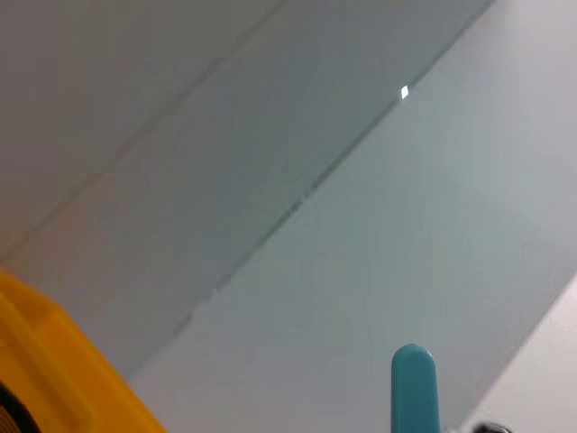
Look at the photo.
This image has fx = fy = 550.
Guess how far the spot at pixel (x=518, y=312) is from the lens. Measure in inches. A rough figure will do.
Looks like 32 inches.

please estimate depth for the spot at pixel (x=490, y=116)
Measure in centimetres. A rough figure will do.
It's roughly 95 centimetres from the lens.

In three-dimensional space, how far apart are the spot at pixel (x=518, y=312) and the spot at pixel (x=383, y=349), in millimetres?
The distance is about 205 millimetres.

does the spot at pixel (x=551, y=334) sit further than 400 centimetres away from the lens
no

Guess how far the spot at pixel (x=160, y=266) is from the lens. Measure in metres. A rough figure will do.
Estimated at 0.71 metres.

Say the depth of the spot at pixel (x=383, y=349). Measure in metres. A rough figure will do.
The spot at pixel (x=383, y=349) sits about 0.81 metres away.

